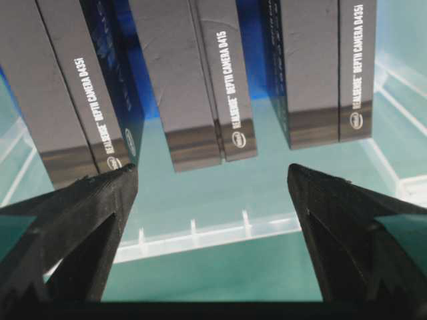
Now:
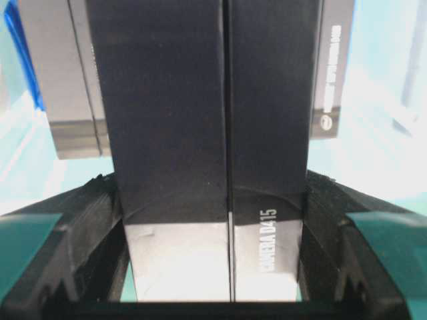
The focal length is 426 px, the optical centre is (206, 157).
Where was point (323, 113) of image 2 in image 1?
[352, 109]
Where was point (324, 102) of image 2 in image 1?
[352, 97]
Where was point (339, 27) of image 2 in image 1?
[361, 6]
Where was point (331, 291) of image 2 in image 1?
on the gripper
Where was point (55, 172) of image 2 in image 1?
hidden
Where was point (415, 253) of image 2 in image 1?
on the gripper
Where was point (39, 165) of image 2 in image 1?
hidden
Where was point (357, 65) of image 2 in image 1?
[385, 47]
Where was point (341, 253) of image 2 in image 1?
on the gripper
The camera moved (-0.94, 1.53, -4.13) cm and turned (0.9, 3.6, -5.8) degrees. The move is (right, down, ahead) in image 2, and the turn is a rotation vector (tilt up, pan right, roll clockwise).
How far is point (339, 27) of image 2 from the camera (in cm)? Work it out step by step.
Match in image 1: (361, 6)
Lens distortion: small
With the camera's turn undone = (361, 6) rotated by (-0.9, -3.6, 5.8) degrees = (344, 31)
Parallax in x = 344 - 339 = 5 px, too small to triangulate
Depth ≈ 27.2 cm
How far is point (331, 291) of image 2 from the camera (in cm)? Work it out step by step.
Match in image 1: it moves with the camera, so can't triangulate
Depth ≈ 12.2 cm
